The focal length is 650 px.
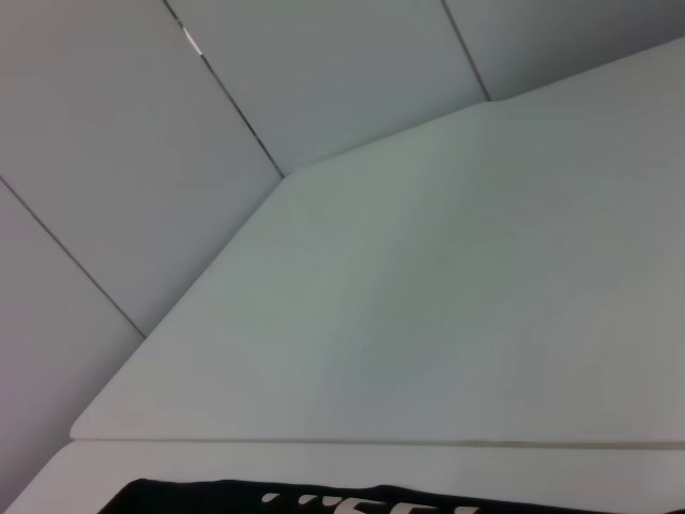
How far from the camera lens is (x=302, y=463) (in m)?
0.516

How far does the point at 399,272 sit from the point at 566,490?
13.11 inches

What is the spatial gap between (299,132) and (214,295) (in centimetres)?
33.8

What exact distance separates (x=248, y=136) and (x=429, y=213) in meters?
0.498

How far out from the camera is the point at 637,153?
611mm

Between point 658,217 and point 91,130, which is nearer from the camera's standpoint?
point 658,217

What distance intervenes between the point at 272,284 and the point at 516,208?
332 millimetres

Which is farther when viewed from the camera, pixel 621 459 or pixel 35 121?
pixel 35 121

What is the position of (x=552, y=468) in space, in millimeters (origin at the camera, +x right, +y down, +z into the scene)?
(121, 124, 388)

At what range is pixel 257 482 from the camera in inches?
20.60

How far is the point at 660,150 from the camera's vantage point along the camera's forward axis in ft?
1.950

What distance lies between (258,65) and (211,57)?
8.6 cm

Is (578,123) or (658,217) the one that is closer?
(658,217)

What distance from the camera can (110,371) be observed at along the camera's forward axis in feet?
3.003

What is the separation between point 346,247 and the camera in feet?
2.610

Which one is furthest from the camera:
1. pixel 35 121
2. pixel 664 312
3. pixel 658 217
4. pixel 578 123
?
pixel 35 121

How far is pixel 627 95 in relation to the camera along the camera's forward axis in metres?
0.714

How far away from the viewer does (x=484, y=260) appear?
1.985 ft

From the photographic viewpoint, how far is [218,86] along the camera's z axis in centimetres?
109.2

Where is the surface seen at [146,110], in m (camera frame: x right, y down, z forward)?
(-0.307, -0.225, 0.991)

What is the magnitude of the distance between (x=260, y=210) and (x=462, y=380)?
690 mm

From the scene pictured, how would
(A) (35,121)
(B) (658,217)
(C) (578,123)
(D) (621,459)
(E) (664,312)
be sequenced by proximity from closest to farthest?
(D) (621,459) → (E) (664,312) → (B) (658,217) → (C) (578,123) → (A) (35,121)

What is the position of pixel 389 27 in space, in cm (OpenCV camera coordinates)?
(5.6, -32.2, 90.6)
